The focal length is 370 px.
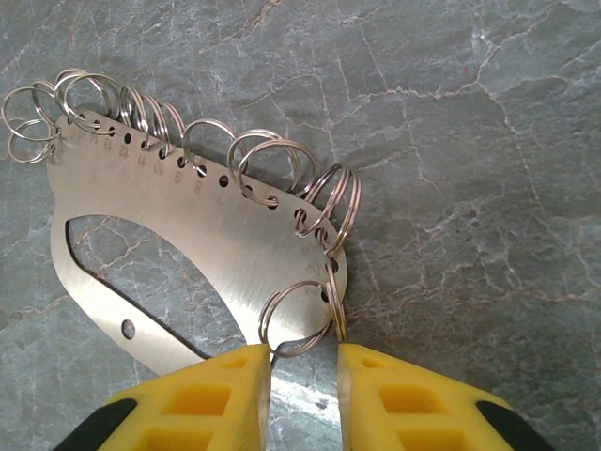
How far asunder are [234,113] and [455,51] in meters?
0.069

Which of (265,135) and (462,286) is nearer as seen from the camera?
(462,286)

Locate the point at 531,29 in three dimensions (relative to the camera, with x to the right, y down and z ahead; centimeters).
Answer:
(5.4, -4.6, 8.6)

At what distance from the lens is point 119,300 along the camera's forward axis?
14.6 centimetres

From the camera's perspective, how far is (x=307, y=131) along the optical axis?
0.111m

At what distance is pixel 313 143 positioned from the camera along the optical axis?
11.0 centimetres

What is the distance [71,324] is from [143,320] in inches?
1.81

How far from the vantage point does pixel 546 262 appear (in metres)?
0.084

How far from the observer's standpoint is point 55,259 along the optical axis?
0.543 ft

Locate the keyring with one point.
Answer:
(188, 146)

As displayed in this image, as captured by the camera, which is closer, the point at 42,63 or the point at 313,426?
the point at 313,426

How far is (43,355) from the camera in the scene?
169 millimetres

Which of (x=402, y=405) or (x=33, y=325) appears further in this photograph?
(x=33, y=325)

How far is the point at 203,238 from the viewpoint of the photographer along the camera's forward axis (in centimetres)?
12.6

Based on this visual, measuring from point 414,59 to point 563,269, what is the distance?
6.3 centimetres

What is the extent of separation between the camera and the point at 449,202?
94mm

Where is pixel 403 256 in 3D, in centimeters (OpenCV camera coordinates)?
(2.6, 0.9, 9.8)

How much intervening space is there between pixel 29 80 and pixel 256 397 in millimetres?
192
